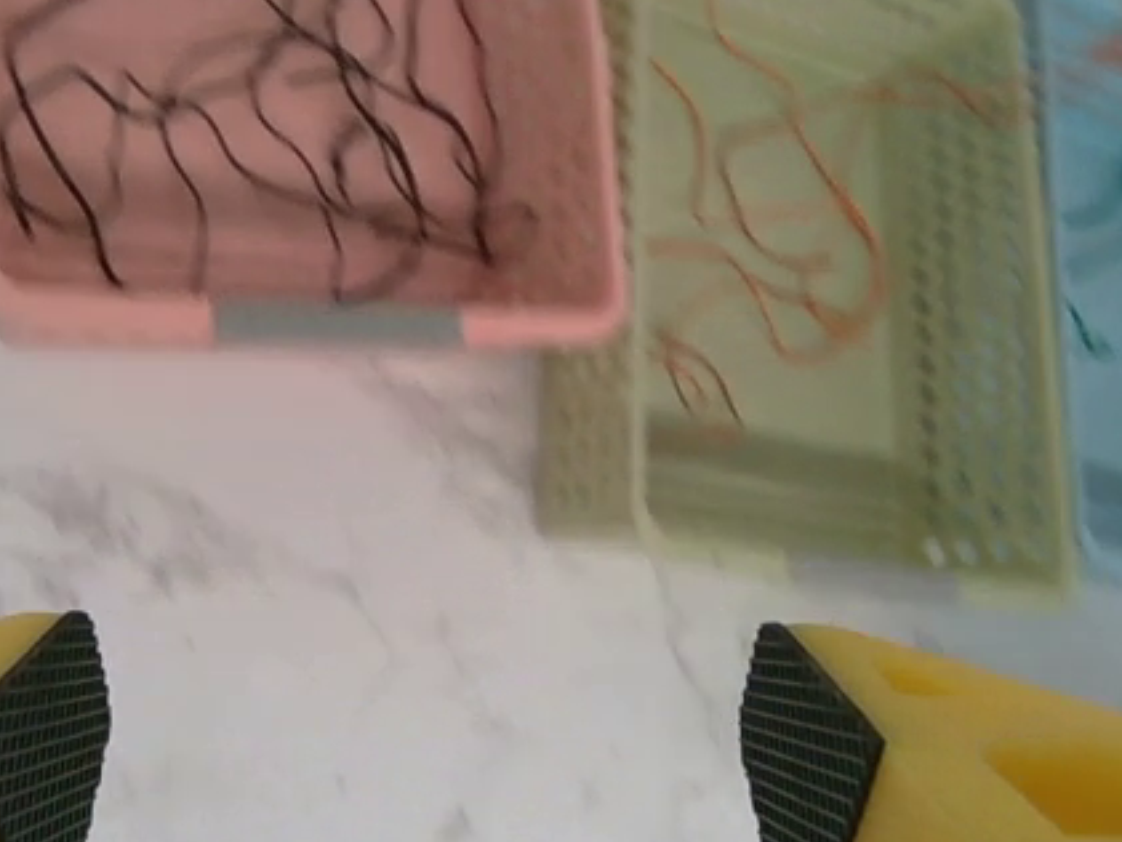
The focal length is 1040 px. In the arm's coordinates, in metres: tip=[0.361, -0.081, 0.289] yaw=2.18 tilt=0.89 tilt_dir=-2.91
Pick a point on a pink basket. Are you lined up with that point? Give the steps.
Pink basket: at (291, 323)
Where the gripper would land if lowered straight down: (86, 667)
Error right in the image ≈ 0.041 m
Error up in the image ≈ 0.099 m
Image right, in the arm's axes = (cos(yaw), sin(yaw)) = (cos(2.18), sin(2.18)) = (-0.572, 0.820)
Image up, in the arm's axes = (-sin(yaw), cos(yaw)) = (-0.820, -0.572)
Move = error right * image right + error up * image up = 0.041 * (-0.572, 0.820) + 0.099 * (-0.820, -0.572) = (-0.105, -0.023) m
Target = tip + move = (0.361, -0.081) + (-0.105, -0.023) = (0.256, -0.104) m
Distance to move = sqrt((-0.105)^2 + (-0.023)^2) = 0.107 m
Lined up (within 0.02 m)? 0.107 >= 0.02, so no
